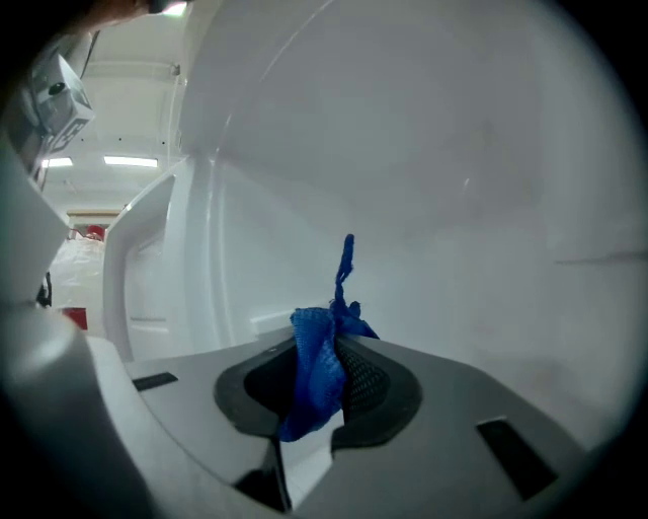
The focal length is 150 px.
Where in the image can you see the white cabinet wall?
[456,153]

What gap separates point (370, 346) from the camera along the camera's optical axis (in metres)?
0.077

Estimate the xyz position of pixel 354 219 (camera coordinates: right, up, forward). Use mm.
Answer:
(37, 46, 181)

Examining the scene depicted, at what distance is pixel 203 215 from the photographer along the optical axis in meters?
0.106

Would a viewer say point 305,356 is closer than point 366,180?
Yes

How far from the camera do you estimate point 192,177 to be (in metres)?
0.107

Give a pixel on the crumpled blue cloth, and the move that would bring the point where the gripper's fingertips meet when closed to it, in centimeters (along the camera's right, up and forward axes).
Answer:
(315, 375), offset (0.1, -1.9, -2.7)

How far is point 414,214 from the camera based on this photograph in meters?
0.143

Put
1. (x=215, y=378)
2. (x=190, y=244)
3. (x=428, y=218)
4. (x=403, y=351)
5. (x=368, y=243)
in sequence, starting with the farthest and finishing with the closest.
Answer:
1. (x=368, y=243)
2. (x=428, y=218)
3. (x=190, y=244)
4. (x=403, y=351)
5. (x=215, y=378)

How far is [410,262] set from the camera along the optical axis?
0.499 feet

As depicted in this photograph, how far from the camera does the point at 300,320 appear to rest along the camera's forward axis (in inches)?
3.78

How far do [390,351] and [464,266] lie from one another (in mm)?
122

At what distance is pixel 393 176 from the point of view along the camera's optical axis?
0.148 meters

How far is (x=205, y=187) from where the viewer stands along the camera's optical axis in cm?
10.9

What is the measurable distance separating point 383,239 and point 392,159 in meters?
0.090

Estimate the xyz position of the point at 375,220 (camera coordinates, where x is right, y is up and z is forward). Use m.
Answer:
(0.058, 0.043, 0.169)

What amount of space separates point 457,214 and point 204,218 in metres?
0.228

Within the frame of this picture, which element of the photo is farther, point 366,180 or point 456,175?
point 366,180

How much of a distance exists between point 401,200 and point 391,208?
0.55 inches
